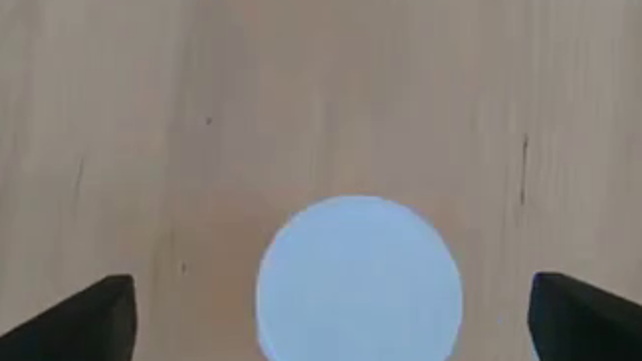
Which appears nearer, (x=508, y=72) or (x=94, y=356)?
(x=94, y=356)

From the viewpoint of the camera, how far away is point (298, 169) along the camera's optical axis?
205 mm

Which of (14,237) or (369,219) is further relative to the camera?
(14,237)

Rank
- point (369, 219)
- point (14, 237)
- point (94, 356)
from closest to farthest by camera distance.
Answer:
1. point (94, 356)
2. point (369, 219)
3. point (14, 237)

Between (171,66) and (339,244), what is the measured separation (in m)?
0.10

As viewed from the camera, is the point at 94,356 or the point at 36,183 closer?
the point at 94,356

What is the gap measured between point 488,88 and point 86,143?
0.429ft

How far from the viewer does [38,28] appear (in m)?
0.20

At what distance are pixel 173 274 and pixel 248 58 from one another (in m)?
0.07

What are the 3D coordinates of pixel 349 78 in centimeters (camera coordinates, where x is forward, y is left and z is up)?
(20.9, -0.9, 3.3)

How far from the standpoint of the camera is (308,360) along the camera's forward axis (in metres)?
0.13

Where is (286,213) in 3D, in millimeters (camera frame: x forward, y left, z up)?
(203, 11, -10)

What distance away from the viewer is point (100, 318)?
86 millimetres

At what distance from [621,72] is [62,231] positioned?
0.19m

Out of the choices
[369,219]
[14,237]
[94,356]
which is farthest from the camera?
[14,237]

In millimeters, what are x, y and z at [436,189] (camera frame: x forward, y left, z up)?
(208, -36, -3)

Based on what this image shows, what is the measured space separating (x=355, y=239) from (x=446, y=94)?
92 mm

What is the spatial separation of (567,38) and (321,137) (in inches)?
3.45

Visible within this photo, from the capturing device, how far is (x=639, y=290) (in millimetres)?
210

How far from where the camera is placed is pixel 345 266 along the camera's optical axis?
13.5cm

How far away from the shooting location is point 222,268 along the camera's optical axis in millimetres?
199

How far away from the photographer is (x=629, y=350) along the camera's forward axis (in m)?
0.08

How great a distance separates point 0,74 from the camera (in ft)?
0.65
